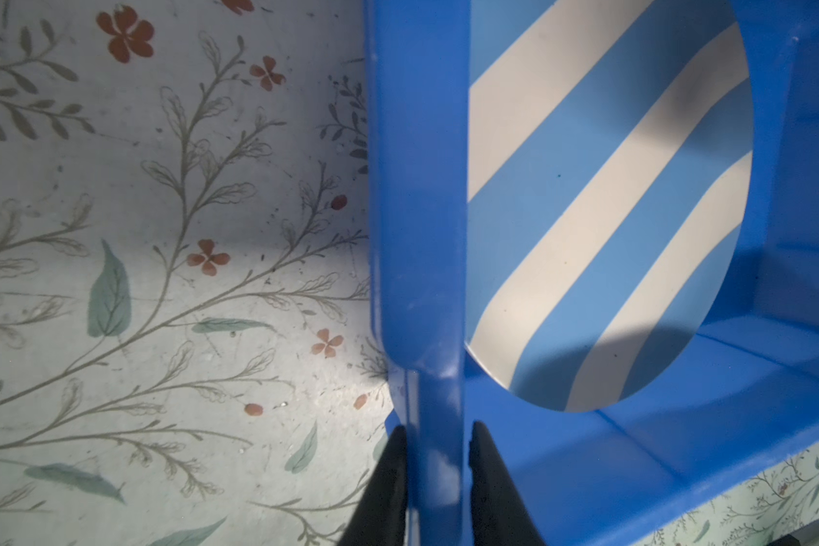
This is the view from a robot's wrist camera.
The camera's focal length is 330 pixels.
In its own frame, the gripper should go toward the blue-white striped plate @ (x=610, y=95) by 7.7 centimeters right and 8.2 centimeters up.
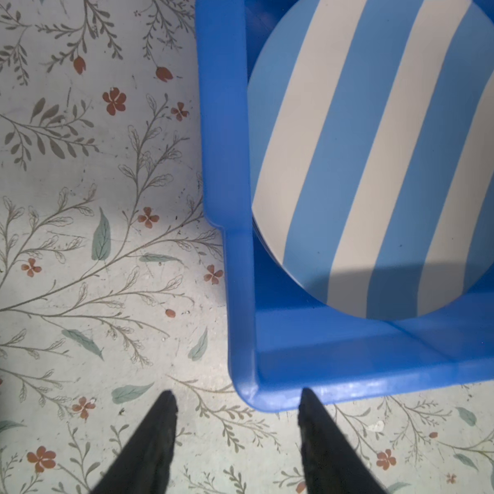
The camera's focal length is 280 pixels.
In its own frame, the gripper should go toward the blue-white striped plate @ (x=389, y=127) by 10.1 centimeters right and 7.2 centimeters up.
